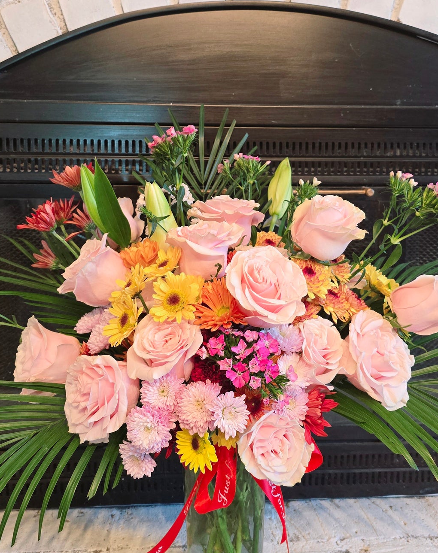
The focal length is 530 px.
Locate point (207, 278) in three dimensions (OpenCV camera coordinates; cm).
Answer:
(-1, 0, 61)

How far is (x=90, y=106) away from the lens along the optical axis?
0.94m

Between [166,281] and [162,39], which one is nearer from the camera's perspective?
[166,281]

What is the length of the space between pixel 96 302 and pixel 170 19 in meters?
0.60

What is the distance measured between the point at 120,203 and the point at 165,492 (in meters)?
0.59

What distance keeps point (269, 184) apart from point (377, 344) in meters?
0.25

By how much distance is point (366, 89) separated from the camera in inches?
38.4

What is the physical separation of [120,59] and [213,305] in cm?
60

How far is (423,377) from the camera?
1039mm

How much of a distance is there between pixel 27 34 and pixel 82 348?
637mm

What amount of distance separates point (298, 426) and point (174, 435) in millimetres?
171

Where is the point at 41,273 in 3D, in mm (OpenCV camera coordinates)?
(-327, -7, 987)

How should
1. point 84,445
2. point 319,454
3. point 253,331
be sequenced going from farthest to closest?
point 84,445
point 319,454
point 253,331

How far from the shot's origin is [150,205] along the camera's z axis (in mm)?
615

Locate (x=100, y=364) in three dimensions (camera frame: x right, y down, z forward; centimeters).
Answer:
(-13, 9, 58)

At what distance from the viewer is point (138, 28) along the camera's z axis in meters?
0.95

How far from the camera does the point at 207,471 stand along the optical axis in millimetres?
614

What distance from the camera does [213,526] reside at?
0.69m

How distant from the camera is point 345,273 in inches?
25.7

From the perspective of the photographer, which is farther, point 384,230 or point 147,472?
point 384,230

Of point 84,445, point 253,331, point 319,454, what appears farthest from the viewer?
point 84,445

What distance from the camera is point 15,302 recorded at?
100cm

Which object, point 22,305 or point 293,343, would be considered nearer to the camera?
point 293,343
